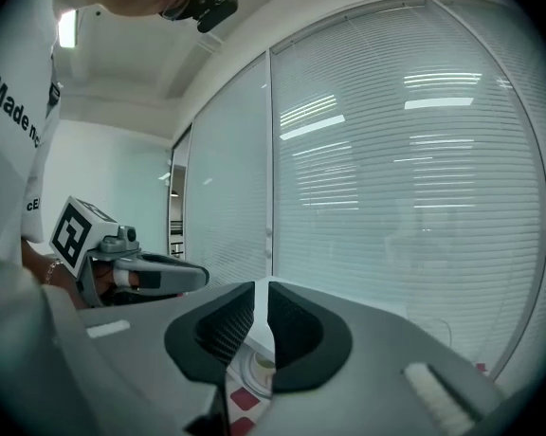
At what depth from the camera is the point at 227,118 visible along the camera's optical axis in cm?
84.2

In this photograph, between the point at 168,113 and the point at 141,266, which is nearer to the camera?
the point at 141,266

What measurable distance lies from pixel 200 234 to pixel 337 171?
1025mm

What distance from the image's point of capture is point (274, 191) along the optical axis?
1.984 feet

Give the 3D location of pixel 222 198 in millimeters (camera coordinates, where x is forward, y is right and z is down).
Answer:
(848, -313, -120)

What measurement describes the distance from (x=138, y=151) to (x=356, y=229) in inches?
103.07

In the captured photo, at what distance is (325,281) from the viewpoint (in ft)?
1.543

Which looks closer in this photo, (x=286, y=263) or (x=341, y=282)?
(x=341, y=282)

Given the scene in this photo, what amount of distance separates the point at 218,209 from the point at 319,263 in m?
0.675

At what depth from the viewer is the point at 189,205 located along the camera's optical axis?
3.916ft

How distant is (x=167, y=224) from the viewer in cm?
186.7

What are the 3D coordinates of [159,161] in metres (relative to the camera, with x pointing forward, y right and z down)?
(1.709, -1.698, -0.849)

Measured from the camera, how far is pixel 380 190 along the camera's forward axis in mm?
368

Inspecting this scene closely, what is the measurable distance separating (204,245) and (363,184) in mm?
1045

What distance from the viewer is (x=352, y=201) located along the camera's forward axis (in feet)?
1.388

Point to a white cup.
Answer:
(260, 367)

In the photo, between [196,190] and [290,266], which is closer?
[290,266]

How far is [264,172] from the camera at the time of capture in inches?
25.07
